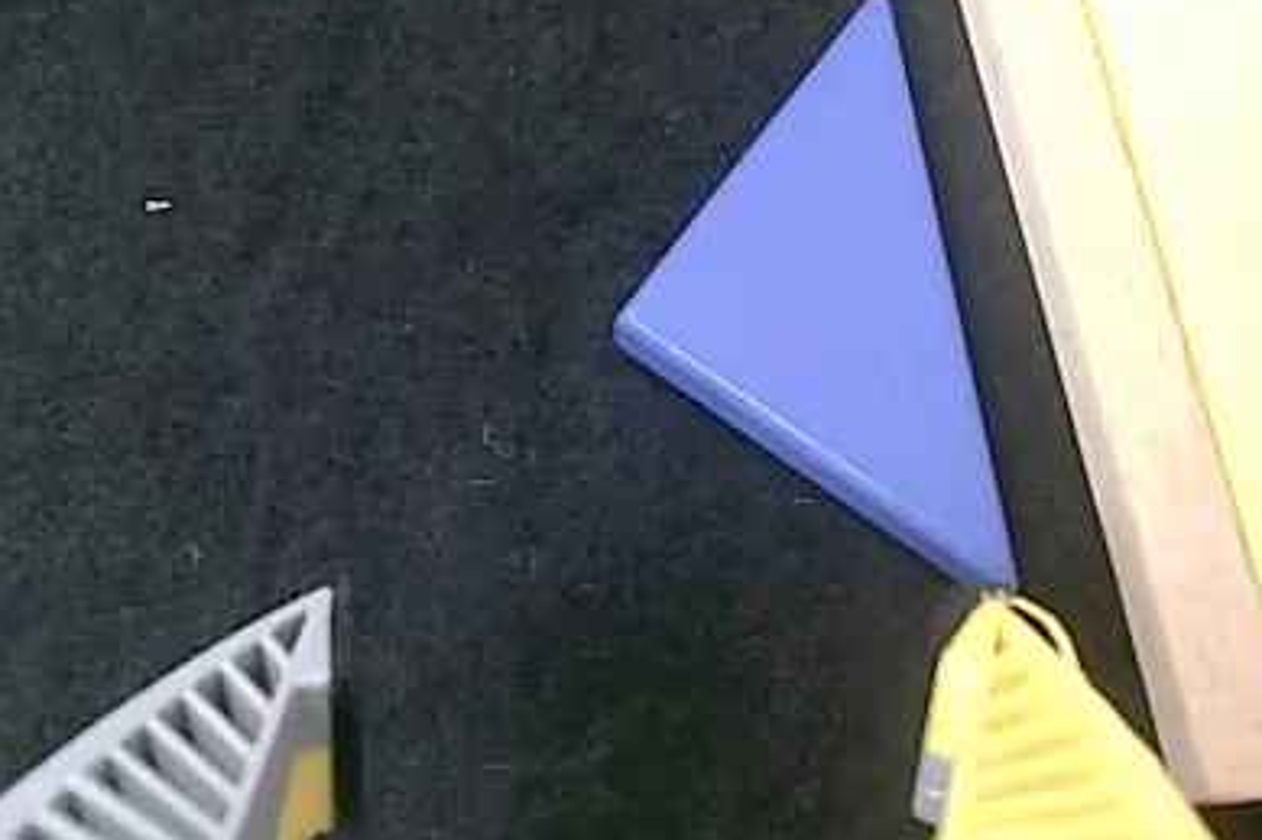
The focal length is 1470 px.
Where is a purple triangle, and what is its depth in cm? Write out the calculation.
Position in the image: (838, 316)
Endpoints: (631, 358), (951, 286)
Size in pixels = sqrt((951 - 631)**2 + (358 - 286)**2) = 328 px
Real size ~ 3.3 cm
Depth = focal length * real size / size in pixels = 1470 * 3.3 / 328 = 14.8 cm
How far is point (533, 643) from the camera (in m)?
0.150
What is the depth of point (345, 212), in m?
0.167
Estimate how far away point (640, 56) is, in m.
0.167
